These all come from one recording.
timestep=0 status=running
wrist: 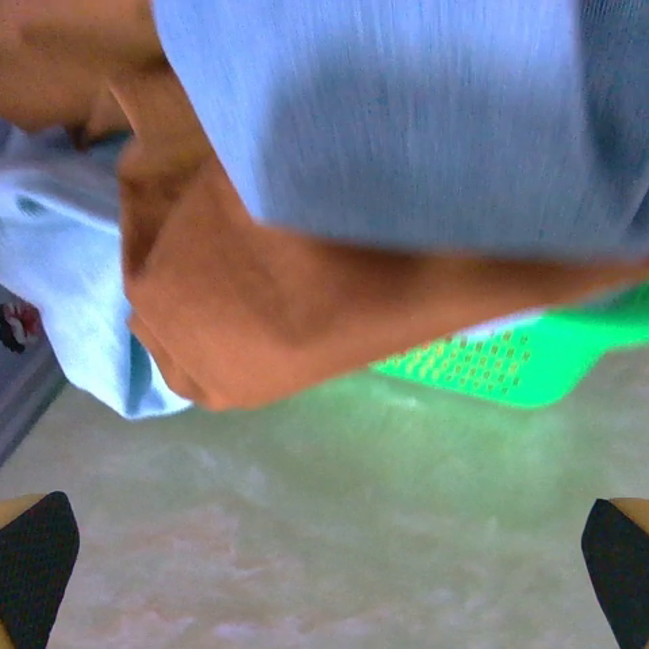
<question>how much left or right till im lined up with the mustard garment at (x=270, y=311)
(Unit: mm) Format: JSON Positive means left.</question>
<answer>{"left_mm": 22}</answer>
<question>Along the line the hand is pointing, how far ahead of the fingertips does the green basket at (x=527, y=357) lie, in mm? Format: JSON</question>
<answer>{"result_mm": 144}</answer>
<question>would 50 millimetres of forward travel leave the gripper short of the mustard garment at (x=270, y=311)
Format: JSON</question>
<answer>{"result": true}</answer>
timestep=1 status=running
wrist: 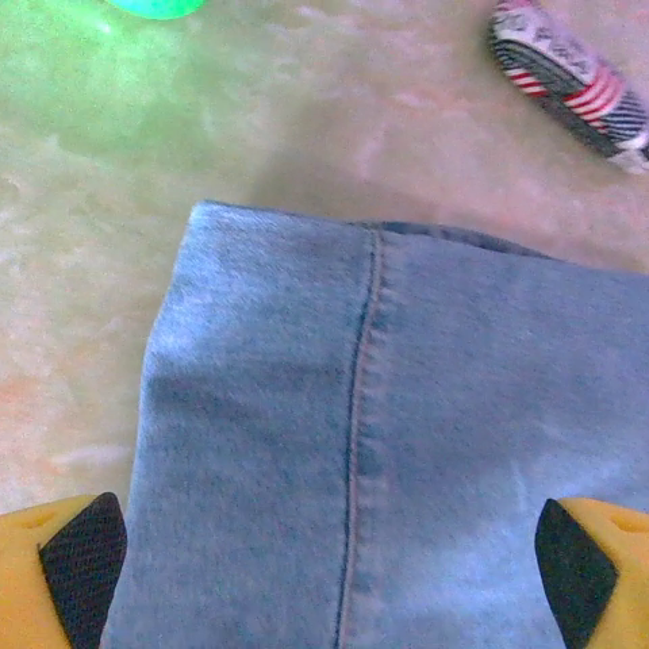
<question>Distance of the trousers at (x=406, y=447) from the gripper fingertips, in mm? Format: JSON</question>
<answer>{"result_mm": 123}</answer>
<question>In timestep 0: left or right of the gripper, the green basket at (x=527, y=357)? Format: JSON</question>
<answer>{"result": "right"}</answer>
